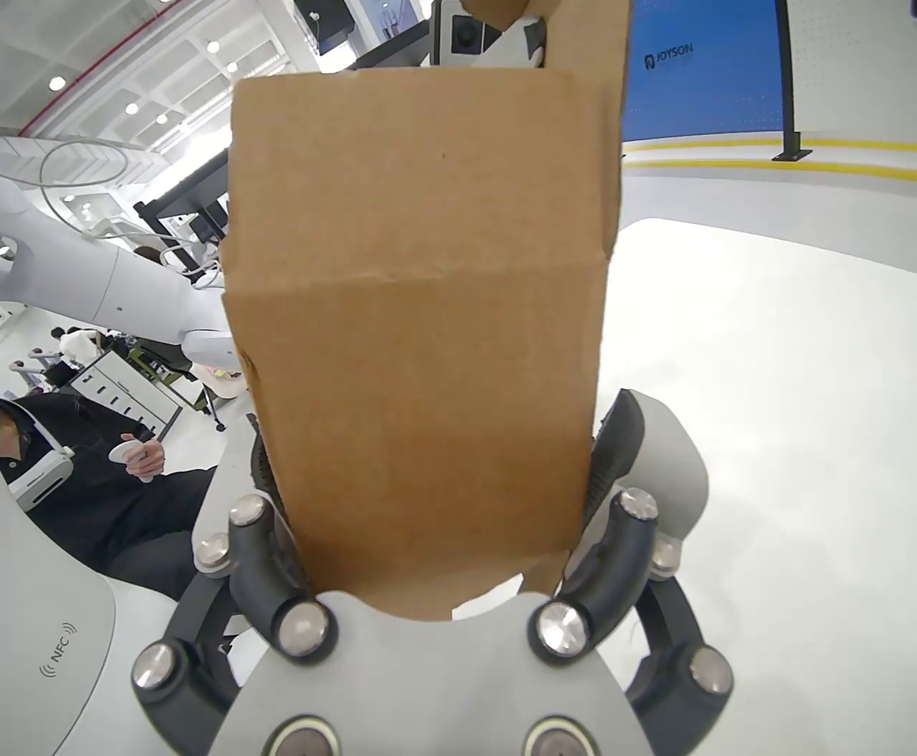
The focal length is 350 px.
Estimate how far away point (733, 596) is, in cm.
22.0
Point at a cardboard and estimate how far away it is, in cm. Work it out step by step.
Position in the image: (415, 260)
Endpoints: (225, 294), (602, 313)
Apparent size = √((602 - 225)² + (313 - 294)²) = 377 px
Real size ≈ 8.0 cm
Depth = focal length · real size / apparent size = 350 · 8.0 / 377 = 7.4 cm
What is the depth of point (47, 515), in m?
0.661
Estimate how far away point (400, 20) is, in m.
2.775
